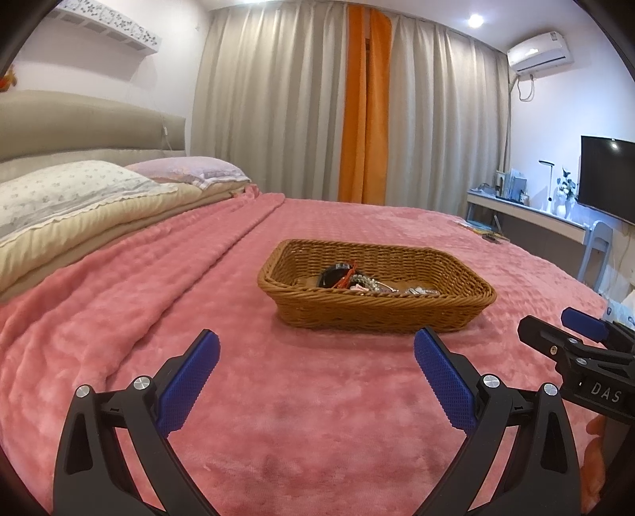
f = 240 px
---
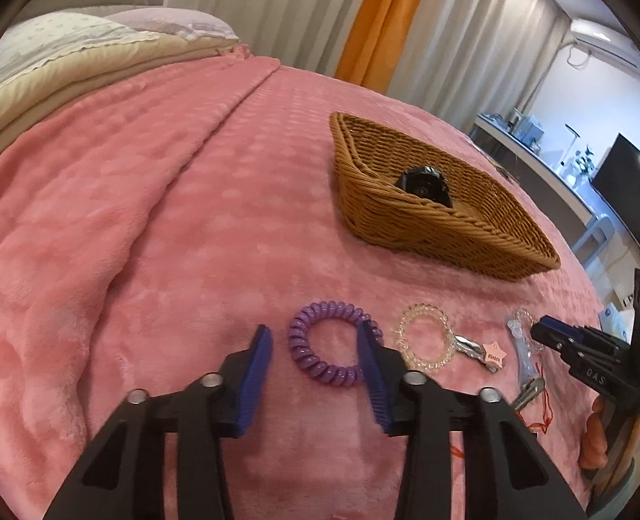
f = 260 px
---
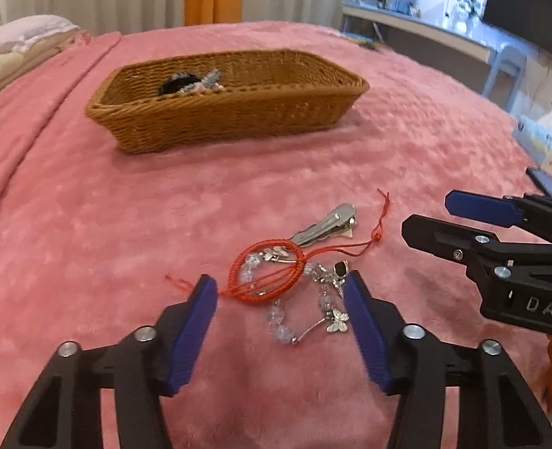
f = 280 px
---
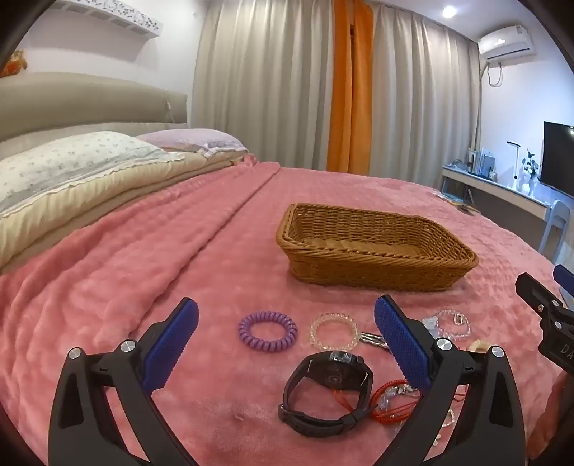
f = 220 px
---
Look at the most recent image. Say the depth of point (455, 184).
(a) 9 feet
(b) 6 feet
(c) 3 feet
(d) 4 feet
b
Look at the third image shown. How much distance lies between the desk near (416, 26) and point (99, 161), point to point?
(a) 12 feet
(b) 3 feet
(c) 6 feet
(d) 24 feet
c
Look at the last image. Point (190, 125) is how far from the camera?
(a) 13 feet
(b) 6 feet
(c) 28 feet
b
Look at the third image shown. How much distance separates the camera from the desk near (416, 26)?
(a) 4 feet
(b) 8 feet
a
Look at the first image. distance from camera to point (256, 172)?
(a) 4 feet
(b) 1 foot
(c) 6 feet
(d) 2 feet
c
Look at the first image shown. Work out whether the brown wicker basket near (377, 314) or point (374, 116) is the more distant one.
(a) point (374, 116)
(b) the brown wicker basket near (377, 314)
a
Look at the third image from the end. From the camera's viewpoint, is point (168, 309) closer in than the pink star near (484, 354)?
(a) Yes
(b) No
a
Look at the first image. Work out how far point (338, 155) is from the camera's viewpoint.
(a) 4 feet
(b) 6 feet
b
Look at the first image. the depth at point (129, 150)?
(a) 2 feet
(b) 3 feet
b
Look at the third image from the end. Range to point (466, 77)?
5 feet
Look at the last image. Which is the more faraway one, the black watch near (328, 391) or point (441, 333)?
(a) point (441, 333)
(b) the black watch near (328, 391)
a
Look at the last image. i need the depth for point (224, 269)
1 foot
